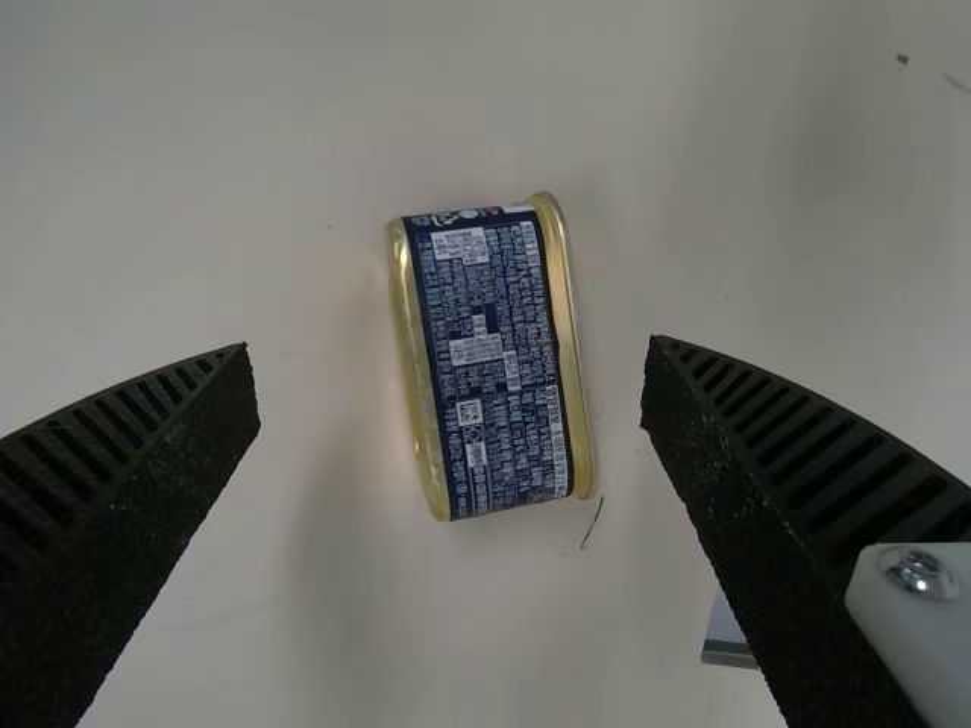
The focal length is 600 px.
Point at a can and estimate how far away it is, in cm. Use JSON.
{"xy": [483, 307], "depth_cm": 18.1}
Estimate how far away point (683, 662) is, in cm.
26.6
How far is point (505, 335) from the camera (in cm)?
18.3
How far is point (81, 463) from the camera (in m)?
0.081
